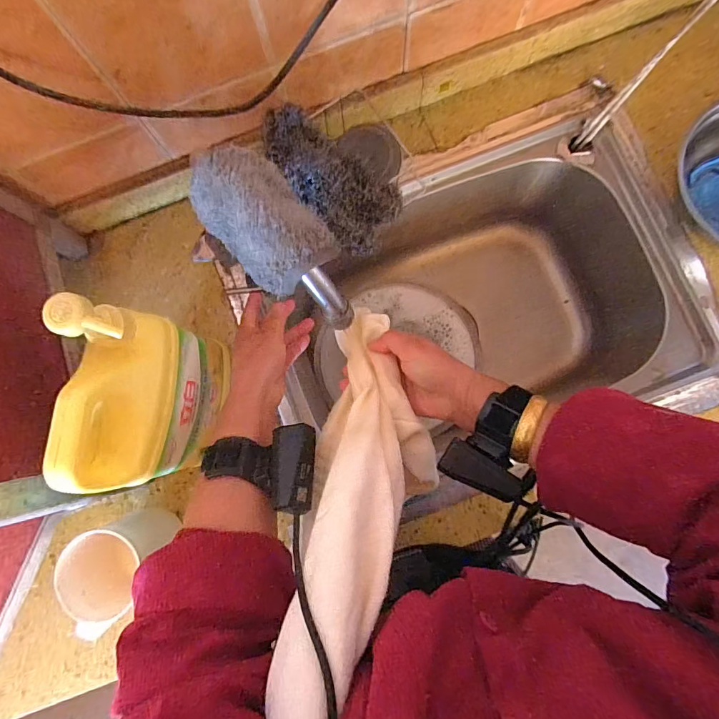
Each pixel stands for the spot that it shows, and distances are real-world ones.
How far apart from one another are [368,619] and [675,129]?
25.80 inches

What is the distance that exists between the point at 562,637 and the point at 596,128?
0.566 metres

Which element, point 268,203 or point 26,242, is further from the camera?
point 26,242

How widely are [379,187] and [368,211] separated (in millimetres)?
30

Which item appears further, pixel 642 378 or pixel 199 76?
pixel 642 378

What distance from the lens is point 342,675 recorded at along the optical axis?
237 millimetres

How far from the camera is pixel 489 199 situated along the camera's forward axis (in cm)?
62.3

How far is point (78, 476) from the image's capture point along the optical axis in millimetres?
293

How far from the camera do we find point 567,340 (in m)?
0.666

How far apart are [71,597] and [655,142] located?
847 mm

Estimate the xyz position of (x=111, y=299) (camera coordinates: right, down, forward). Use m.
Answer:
(-0.323, -0.078, 0.536)

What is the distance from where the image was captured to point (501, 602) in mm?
284

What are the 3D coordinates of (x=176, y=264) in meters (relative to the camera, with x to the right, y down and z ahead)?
(-0.241, -0.125, 0.540)

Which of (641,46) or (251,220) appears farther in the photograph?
(641,46)

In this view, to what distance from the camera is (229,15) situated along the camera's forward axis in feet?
1.196

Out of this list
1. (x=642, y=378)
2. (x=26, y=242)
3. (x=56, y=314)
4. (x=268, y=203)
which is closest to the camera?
(x=268, y=203)

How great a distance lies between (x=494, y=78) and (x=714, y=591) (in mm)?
591

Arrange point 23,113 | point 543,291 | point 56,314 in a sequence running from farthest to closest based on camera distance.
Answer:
point 543,291 → point 23,113 → point 56,314

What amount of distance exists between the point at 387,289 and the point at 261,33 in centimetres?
35.6

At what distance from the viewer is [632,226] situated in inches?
20.53

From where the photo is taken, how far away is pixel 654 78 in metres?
0.538

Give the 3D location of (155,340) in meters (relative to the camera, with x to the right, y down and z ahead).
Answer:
(-0.170, -0.016, 0.343)

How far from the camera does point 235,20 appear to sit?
370 mm
